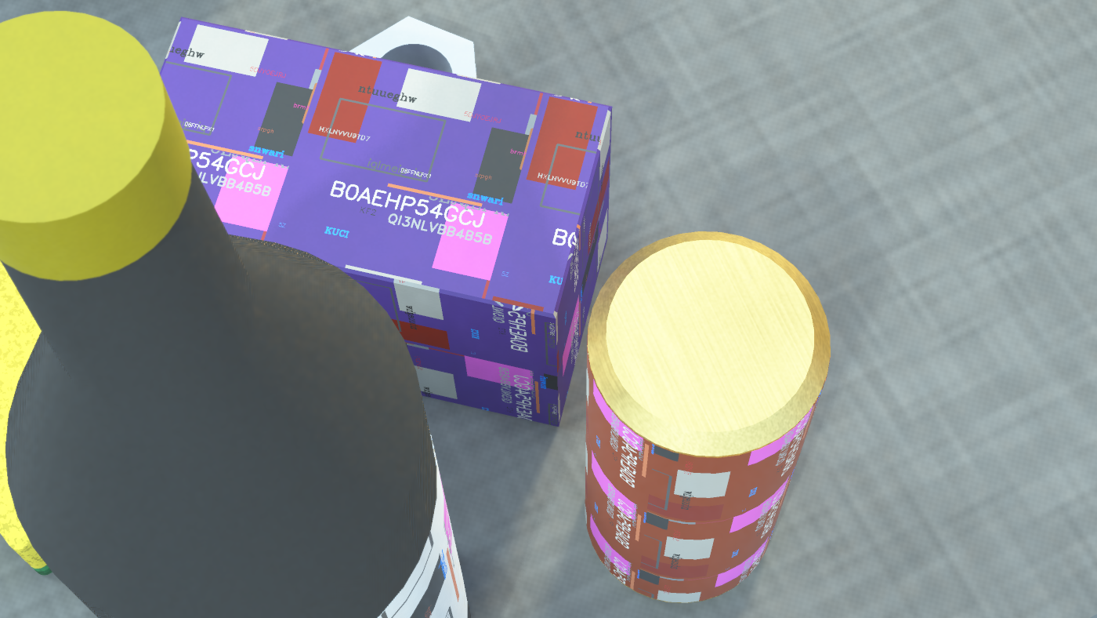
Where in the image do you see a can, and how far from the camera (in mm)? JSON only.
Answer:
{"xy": [697, 409], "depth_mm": 386}

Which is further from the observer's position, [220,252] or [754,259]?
[754,259]

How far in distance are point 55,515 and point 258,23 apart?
0.302m

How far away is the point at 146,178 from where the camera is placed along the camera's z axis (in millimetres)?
225

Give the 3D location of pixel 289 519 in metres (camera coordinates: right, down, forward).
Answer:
(-0.043, 0.035, 0.304)

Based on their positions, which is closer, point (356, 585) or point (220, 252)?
point (220, 252)

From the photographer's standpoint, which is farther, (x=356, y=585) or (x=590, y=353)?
(x=590, y=353)

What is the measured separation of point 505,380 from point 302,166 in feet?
0.272

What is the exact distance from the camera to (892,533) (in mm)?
513

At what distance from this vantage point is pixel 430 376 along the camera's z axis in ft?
1.687

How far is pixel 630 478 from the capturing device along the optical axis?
0.419 m

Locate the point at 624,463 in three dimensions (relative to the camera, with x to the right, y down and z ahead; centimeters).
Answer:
(1.7, 3.5, 41.3)

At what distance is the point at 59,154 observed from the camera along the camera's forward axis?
0.733ft

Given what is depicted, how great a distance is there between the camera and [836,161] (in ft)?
1.838

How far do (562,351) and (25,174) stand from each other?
0.277m

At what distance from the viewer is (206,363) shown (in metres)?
0.272

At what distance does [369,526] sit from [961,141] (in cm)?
30.5

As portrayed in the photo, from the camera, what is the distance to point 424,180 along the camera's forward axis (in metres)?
0.468
